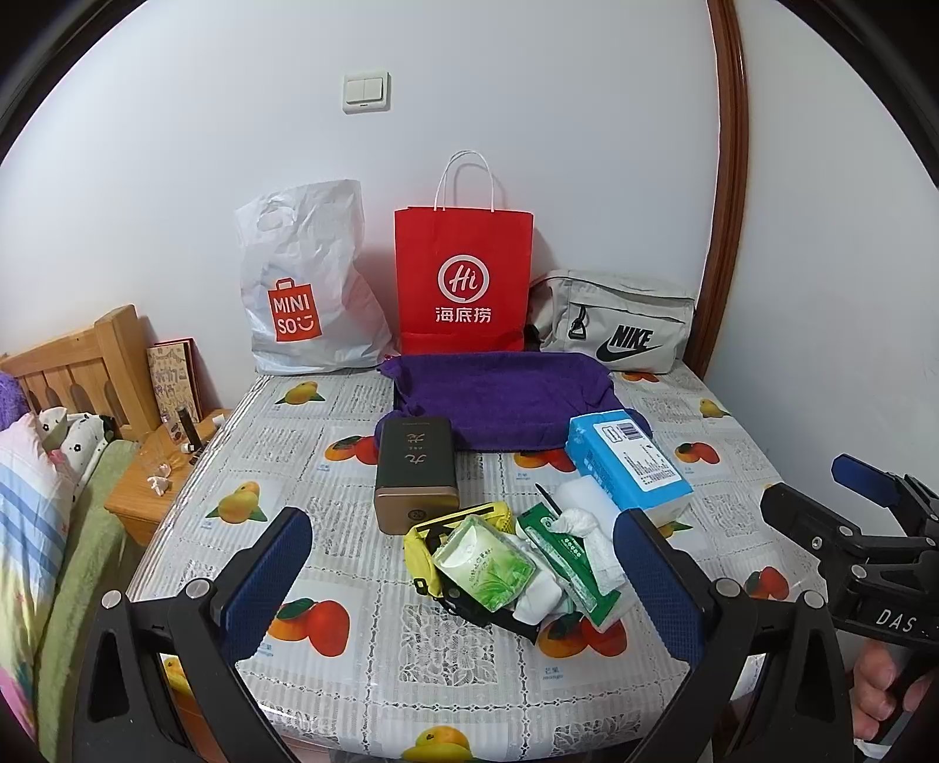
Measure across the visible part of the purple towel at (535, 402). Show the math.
Actual size ≈ 34.0 cm
Edges: (393, 402), (621, 402)
Size in pixels = 621 − 393 = 228 px
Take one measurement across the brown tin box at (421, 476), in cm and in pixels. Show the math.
Actual size ≈ 7.7 cm
Edges: (376, 476), (456, 476)
Size in pixels = 456 − 376 = 80 px
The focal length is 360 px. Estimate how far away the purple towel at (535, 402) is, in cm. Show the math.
Depth = focal length × actual size ÷ size in pixels = 360 × 34.0 ÷ 228 = 53.7 cm
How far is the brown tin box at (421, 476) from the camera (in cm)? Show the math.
Depth = focal length × actual size ÷ size in pixels = 360 × 7.7 ÷ 80 = 34.6 cm
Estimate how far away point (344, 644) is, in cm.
24.5
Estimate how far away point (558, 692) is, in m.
0.22
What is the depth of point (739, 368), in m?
0.66
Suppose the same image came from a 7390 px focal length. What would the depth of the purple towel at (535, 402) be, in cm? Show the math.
Depth = focal length × actual size ÷ size in pixels = 7390 × 34.0 ÷ 228 = 1102.0 cm
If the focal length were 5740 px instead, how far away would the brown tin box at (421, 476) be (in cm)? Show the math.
Depth = focal length × actual size ÷ size in pixels = 5740 × 7.7 ÷ 80 = 552.5 cm
